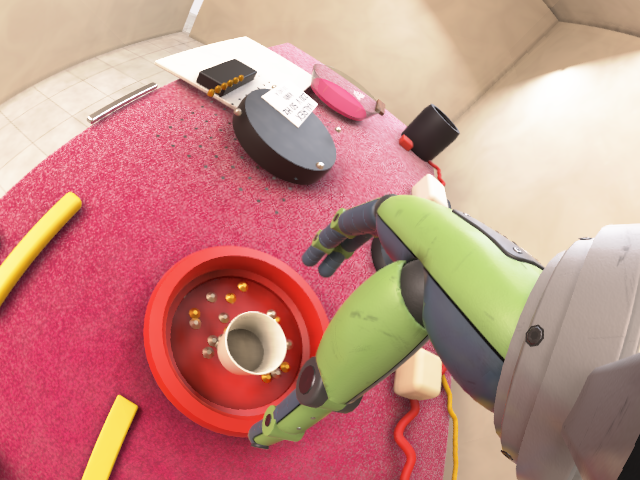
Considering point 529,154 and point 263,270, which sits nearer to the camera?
point 263,270

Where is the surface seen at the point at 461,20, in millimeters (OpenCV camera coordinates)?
(1232, -1911, 1688)

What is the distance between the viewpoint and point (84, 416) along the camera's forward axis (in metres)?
0.203

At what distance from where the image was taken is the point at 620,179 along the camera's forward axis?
25.81 inches

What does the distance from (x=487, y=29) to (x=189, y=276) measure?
9.327 feet

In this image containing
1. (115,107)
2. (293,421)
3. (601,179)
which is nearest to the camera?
(293,421)

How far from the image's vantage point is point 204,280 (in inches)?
15.07

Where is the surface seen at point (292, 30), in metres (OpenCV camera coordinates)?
(-0.260, -1.981, 2.126)

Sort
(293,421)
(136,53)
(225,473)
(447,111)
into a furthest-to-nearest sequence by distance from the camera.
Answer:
(447,111) > (136,53) > (225,473) > (293,421)

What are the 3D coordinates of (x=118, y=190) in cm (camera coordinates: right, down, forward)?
(-33.8, -8.3, 38.1)

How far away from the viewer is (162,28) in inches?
76.57

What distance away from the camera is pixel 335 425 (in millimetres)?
379

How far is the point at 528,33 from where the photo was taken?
152.3cm

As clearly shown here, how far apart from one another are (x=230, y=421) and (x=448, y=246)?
12.33 inches

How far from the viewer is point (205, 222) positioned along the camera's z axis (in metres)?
0.451

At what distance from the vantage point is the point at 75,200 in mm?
307

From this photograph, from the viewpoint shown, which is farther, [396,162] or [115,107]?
[396,162]

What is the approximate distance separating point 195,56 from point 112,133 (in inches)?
16.69

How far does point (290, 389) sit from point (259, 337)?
10.4 cm

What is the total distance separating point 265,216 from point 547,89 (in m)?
2.082

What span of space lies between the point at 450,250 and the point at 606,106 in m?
1.768

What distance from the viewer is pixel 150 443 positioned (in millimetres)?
234
